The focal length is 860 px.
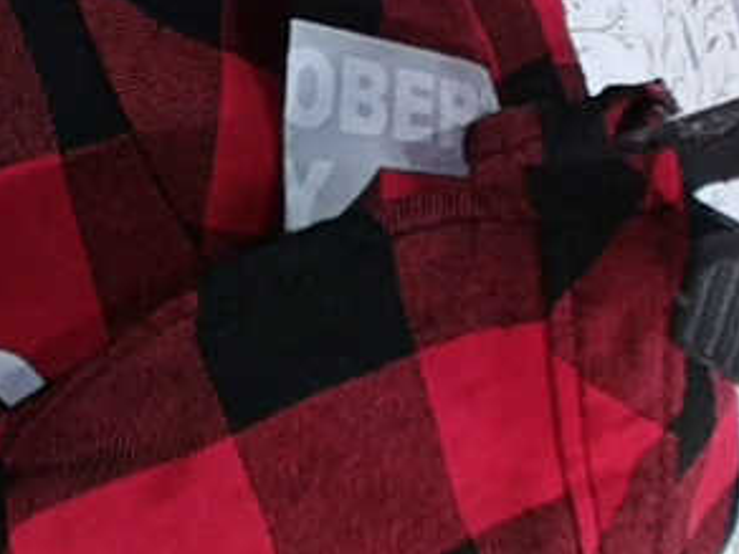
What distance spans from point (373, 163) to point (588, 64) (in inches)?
7.29

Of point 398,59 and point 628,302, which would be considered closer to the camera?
point 628,302

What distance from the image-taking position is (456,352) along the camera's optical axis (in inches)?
6.22

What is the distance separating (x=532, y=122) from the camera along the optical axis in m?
0.197

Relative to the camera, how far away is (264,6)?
0.177 m

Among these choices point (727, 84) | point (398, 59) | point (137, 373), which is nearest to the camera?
point (137, 373)

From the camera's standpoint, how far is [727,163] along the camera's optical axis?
0.140m

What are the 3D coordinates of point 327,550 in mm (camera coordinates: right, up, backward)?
(-6, -48, -146)

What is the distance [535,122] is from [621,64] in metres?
0.178

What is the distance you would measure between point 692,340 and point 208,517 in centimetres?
7.8

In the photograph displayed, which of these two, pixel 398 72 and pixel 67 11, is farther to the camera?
pixel 398 72

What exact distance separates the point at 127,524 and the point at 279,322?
41mm

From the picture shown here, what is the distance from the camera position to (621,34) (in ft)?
1.169

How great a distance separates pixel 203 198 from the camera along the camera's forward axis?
160mm

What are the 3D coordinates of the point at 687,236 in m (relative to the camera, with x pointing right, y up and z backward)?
(0.056, 0.007, -0.146)

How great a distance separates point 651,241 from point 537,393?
1.48 inches

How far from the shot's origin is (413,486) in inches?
6.07

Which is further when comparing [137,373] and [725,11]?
[725,11]

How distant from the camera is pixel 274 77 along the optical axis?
17.4 centimetres

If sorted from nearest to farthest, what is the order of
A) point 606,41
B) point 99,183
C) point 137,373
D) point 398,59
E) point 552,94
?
point 137,373 → point 99,183 → point 398,59 → point 552,94 → point 606,41

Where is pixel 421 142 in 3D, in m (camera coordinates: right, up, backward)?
(0.012, 0.029, -0.186)

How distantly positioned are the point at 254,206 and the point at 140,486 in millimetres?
62

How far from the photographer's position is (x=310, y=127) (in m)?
0.165
